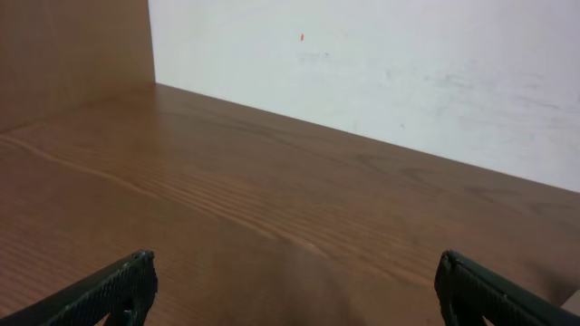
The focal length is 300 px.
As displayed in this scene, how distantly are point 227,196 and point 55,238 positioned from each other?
18.7 cm

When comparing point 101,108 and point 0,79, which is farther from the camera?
point 101,108

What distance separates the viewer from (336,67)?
58.5 centimetres

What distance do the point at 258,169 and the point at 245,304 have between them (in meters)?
0.228

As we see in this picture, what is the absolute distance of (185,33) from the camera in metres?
0.660

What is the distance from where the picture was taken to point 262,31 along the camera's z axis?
60.1 cm

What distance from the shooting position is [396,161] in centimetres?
54.7

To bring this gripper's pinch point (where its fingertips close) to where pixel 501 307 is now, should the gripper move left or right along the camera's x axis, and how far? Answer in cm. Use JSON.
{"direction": "right", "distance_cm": 4.8}

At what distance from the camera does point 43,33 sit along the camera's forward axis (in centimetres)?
48.3

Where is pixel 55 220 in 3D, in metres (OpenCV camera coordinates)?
(-0.260, 0.063, 0.320)

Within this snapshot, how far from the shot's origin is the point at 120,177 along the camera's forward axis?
400 millimetres

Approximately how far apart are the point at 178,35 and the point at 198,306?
610 millimetres

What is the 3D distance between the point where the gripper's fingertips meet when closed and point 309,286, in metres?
0.217

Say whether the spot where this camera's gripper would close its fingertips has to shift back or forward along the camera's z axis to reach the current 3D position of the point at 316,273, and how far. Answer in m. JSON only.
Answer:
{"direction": "forward", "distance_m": 0.212}

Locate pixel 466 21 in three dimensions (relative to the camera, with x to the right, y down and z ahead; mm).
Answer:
(290, -236, 484)

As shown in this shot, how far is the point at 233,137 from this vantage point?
21.39 inches

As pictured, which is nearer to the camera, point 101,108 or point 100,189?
point 100,189

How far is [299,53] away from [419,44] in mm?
225

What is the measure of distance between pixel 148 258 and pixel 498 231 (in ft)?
1.532

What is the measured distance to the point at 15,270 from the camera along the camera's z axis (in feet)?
0.872

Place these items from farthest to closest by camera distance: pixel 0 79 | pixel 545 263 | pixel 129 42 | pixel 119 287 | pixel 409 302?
pixel 129 42 > pixel 0 79 > pixel 545 263 > pixel 409 302 > pixel 119 287

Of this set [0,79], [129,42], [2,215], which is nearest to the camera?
[2,215]

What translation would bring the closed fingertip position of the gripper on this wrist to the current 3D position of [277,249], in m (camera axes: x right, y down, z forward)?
(-0.015, 0.062, 0.233)

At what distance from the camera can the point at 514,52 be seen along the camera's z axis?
0.481 m

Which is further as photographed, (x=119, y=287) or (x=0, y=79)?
(x=0, y=79)

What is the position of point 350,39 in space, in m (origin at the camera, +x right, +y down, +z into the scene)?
(0.110, -0.234, 0.554)

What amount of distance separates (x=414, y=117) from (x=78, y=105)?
0.659 meters
